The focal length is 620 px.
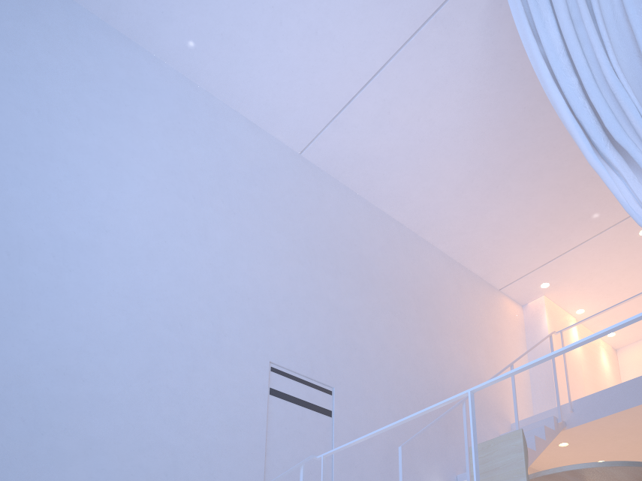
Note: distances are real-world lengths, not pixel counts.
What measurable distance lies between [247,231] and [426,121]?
1070 mm

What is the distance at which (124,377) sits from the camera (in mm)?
2263

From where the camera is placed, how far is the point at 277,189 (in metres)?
3.38

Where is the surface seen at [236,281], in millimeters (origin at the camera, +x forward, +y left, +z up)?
(2881, 371, -176)

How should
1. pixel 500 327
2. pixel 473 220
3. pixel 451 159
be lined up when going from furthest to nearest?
pixel 500 327 > pixel 473 220 > pixel 451 159

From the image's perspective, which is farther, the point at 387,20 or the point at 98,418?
the point at 387,20

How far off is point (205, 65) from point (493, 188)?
5.30 feet

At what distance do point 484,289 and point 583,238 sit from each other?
25.8 inches

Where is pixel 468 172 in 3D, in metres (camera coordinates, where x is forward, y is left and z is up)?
(3.70, -0.79, 0.33)

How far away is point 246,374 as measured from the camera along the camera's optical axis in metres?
2.63

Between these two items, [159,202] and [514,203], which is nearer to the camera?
[159,202]

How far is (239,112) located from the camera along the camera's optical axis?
137 inches

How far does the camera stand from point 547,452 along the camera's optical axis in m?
3.74

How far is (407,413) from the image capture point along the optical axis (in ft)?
10.5

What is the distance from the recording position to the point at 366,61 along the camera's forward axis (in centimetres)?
326

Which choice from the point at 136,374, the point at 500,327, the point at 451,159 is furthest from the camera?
the point at 500,327

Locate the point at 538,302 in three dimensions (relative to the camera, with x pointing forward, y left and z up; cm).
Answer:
(449, -152, -41)

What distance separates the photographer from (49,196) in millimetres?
2496

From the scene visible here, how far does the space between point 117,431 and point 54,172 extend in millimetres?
998

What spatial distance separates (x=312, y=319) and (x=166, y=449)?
43.0 inches

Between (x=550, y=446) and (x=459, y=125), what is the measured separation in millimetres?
1887

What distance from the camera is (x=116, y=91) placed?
2996 millimetres

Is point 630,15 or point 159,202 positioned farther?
point 159,202
